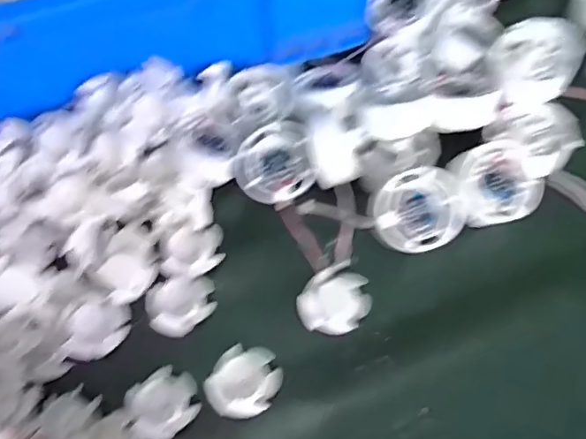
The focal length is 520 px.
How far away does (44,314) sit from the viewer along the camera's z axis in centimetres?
35.0

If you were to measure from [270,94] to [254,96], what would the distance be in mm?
13

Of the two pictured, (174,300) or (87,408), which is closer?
(87,408)

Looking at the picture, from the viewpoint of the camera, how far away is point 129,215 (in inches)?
15.54

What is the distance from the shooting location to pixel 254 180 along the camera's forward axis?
382 millimetres

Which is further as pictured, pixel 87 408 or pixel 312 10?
pixel 312 10

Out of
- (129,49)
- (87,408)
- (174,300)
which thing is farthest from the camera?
(129,49)

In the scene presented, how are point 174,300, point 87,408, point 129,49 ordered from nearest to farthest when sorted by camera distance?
point 87,408 → point 174,300 → point 129,49

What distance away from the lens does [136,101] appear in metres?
0.394

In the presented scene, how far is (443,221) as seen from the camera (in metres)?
0.355

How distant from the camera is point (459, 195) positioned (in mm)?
355

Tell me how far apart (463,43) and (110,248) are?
1.024 ft

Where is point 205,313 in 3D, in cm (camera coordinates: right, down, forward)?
(-6.0, 6.5, 35.9)

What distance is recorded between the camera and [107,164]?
1.266 ft

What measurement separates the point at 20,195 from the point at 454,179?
1.028 ft

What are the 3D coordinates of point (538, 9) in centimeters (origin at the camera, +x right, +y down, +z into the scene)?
(22.1, -18.9, 48.0)

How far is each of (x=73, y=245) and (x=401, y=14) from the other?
1.037 feet

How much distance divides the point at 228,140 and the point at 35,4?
0.156 m

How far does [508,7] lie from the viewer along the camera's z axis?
47.6cm

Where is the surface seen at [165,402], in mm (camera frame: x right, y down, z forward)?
(-81, 117, 330)

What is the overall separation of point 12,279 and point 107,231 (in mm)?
69

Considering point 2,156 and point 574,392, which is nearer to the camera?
point 574,392

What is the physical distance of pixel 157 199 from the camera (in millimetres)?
369
